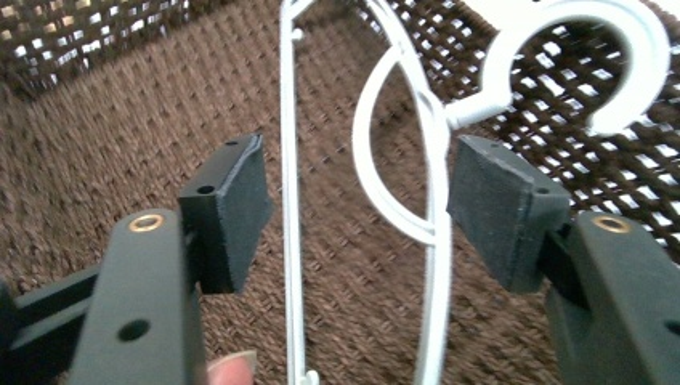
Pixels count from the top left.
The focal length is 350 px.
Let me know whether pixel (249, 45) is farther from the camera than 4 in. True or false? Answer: true
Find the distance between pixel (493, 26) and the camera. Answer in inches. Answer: Its depth is about 7.8 in.
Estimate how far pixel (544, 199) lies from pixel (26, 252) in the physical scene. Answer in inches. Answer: The distance is about 7.8 in.
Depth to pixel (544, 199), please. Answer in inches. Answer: I'd say 2.9 in.
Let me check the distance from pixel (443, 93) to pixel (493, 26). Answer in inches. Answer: Around 2.4 in.
